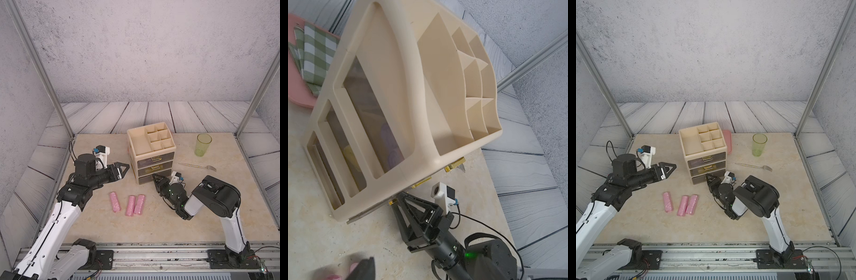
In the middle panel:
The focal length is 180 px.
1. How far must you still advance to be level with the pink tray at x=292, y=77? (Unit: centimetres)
About 31.6 centimetres.
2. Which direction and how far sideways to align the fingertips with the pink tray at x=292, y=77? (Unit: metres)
0.248 metres left, more or less.
